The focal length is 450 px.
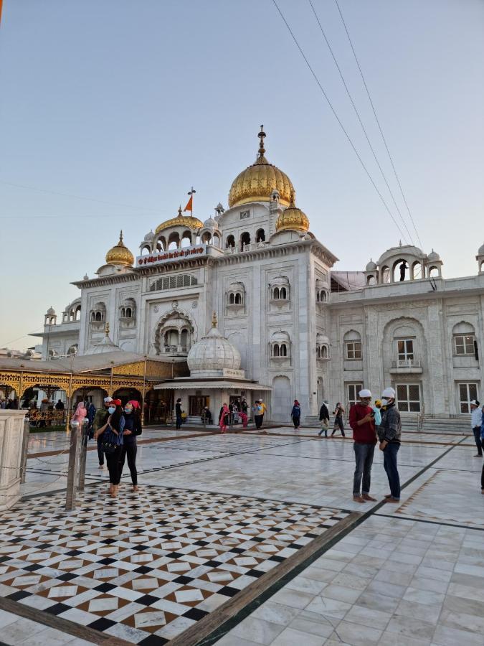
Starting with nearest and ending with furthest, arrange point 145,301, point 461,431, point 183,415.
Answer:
point 461,431 < point 183,415 < point 145,301

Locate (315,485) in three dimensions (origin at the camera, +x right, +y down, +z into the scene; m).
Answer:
(1.18, 2.58, 7.11)

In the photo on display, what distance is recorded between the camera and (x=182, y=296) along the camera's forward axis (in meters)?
27.9

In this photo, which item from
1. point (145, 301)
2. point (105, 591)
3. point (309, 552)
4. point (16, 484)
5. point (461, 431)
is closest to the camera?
point (105, 591)

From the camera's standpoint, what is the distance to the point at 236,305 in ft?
85.5

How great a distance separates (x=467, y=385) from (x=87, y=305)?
25.5m

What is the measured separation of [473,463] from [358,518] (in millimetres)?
5911

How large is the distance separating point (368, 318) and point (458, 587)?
74.7 ft

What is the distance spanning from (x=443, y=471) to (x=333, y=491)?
3.20 m

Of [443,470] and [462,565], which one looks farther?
[443,470]

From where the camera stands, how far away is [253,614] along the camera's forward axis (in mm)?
2926

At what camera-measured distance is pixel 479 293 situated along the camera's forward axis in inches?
900

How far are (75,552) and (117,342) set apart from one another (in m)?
27.4

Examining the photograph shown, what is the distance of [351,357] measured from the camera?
25.7 m

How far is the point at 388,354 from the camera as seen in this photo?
24703mm

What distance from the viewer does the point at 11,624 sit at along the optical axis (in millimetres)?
2775

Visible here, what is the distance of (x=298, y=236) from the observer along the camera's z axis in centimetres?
2534

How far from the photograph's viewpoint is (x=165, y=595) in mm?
3215

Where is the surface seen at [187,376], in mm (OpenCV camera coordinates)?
(-3101, 3040, 25422)

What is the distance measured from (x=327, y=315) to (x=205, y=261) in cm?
801

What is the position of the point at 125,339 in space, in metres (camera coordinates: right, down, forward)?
(-7.90, 1.10, 30.38)

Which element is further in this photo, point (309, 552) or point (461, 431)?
point (461, 431)

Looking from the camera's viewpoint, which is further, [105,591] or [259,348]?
[259,348]
